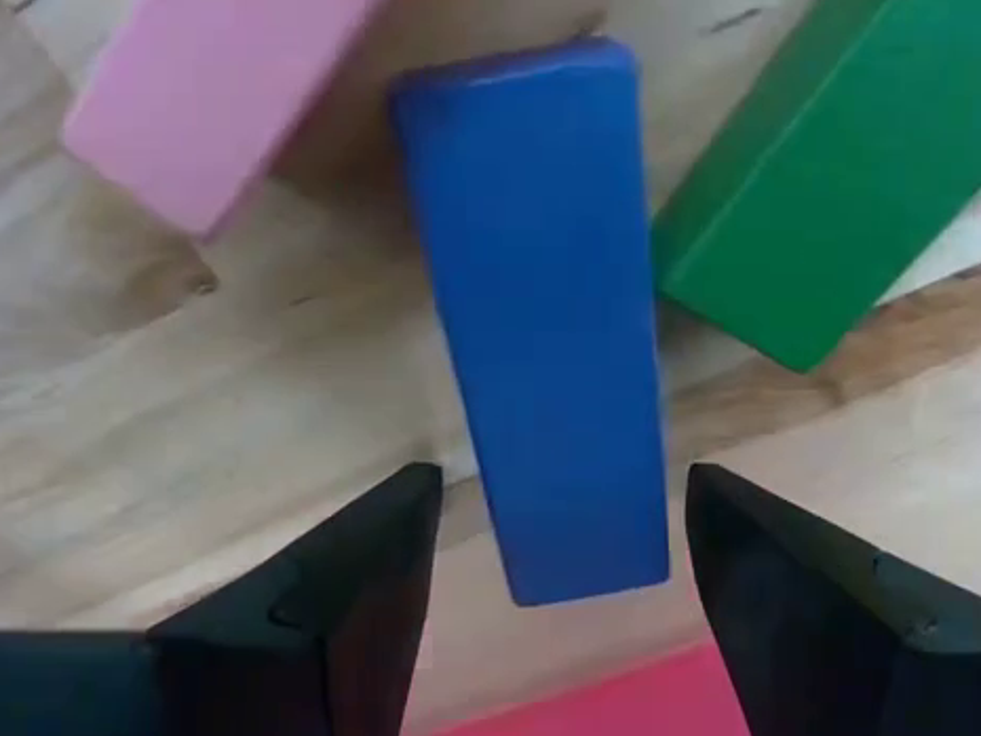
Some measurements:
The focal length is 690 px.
fingers to the green block at pixel [882, 150] how far
Close to 0.065 m.
alignment move for the blue block at pixel [545, 311]?
Correction is 0.006 m to the left and 0.037 m up.
